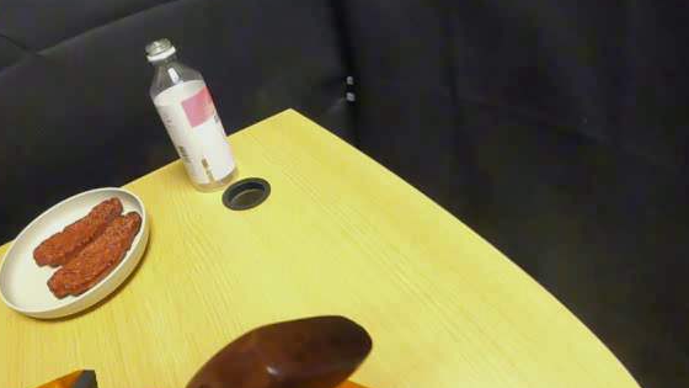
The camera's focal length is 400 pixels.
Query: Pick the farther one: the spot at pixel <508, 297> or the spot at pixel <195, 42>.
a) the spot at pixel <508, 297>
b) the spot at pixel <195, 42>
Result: b) the spot at pixel <195, 42>
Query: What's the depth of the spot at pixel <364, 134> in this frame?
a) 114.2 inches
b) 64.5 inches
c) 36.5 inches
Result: c) 36.5 inches
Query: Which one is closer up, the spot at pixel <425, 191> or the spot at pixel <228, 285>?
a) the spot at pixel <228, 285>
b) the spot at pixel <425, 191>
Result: a) the spot at pixel <228, 285>
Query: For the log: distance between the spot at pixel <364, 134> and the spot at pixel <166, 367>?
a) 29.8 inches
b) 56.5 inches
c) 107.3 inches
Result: a) 29.8 inches
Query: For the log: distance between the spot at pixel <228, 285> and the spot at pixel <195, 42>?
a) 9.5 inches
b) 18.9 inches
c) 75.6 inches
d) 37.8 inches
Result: b) 18.9 inches
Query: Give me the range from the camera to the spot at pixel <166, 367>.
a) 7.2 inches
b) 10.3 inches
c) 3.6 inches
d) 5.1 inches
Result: b) 10.3 inches
